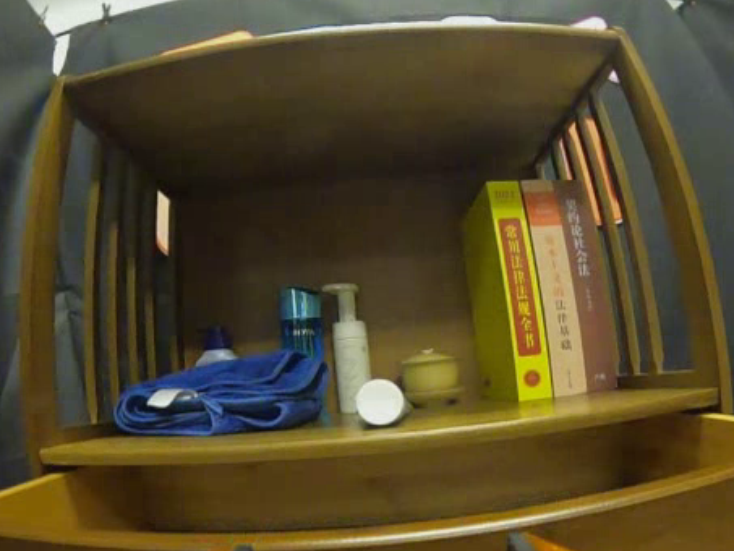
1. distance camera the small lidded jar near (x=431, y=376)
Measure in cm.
Estimated at 62.3 centimetres.
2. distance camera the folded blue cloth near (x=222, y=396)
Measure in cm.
Estimated at 44.8 centimetres.
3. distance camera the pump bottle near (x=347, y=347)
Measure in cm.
Estimated at 67.0 centimetres.
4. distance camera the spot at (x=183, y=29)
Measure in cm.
Estimated at 139.6 centimetres.
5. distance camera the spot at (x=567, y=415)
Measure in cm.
Estimated at 34.9 centimetres.
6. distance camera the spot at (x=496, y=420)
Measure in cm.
Estimated at 37.5 centimetres.
